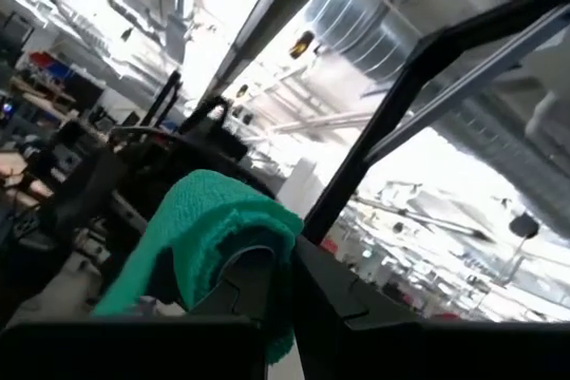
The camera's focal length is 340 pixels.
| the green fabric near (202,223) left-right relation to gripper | Left |
